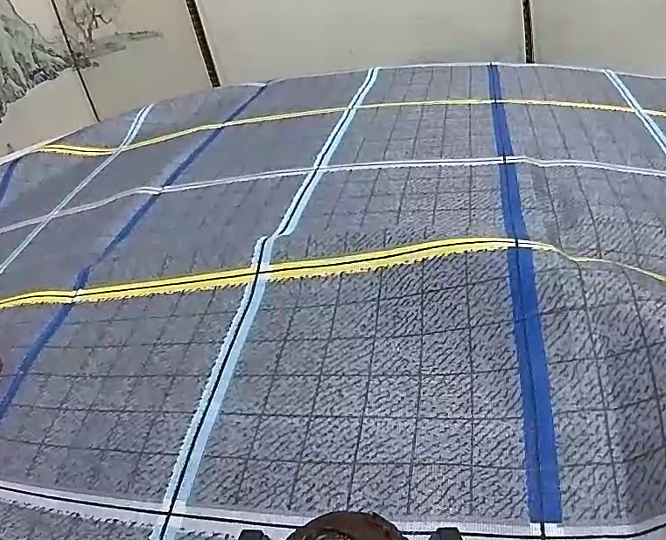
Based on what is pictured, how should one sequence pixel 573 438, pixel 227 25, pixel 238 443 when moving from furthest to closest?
pixel 227 25
pixel 238 443
pixel 573 438

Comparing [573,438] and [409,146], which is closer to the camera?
[573,438]

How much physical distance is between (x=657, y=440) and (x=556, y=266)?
0.247ft

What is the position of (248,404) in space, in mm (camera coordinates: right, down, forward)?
(-27, 42, 167)

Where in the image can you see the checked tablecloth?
(613, 384)

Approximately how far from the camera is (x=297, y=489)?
0.137 metres

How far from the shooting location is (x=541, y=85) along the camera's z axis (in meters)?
0.384

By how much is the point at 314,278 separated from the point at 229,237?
6.4 centimetres

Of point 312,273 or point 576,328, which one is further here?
point 312,273

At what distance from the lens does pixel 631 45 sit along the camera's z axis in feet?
2.049

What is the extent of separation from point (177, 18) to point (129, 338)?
795 millimetres

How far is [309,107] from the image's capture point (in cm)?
41.1

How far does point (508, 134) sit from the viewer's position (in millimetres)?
307

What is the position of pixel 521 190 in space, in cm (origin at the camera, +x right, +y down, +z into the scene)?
(8.9, -4.2, 24.8)

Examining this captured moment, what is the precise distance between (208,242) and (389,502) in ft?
0.552

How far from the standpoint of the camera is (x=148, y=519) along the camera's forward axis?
137 mm

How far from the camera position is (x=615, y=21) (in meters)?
0.616

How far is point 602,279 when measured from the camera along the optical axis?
0.163 metres
